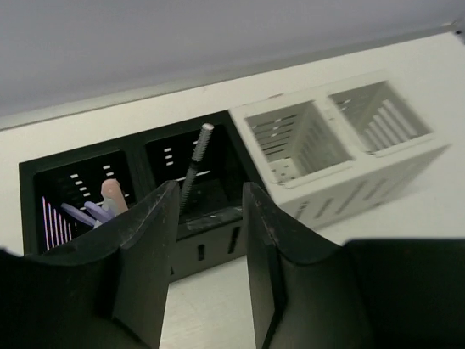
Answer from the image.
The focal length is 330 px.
Question: For the longest reach from an image edge to the black organizer @ (30,196), should the arm enter from the right or left edge?
Answer: Right.

Question: Where should a robot be, left or right of the black organizer @ (30,196), to push it away from the side edge of the picture it's nearest?
Answer: Left.

